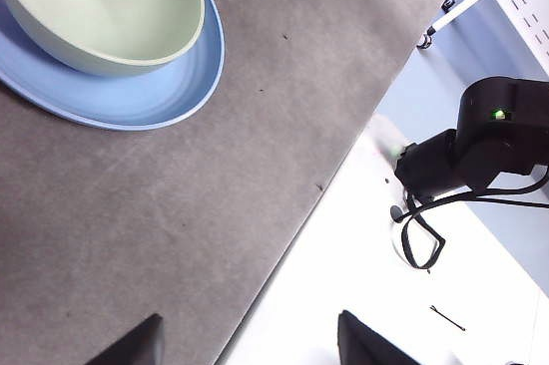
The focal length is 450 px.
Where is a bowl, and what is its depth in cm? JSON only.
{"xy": [106, 26], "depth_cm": 34.6}
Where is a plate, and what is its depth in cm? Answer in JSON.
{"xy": [157, 99], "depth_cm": 35.0}
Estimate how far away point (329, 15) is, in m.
0.518
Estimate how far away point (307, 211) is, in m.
0.412
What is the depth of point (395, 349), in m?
0.098
